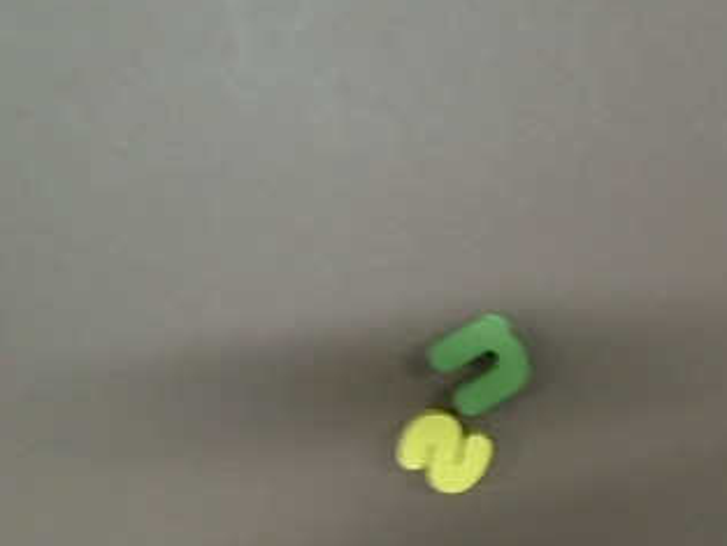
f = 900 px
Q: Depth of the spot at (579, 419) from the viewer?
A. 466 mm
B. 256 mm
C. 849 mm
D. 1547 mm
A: B.
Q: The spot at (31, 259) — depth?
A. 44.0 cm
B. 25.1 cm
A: B.
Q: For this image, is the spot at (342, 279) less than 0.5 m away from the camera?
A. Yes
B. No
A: A.
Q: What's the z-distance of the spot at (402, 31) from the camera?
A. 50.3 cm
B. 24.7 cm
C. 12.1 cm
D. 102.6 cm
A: B.
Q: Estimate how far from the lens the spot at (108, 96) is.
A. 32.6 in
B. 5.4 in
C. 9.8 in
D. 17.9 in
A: C.
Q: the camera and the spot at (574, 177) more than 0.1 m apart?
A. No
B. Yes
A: B.
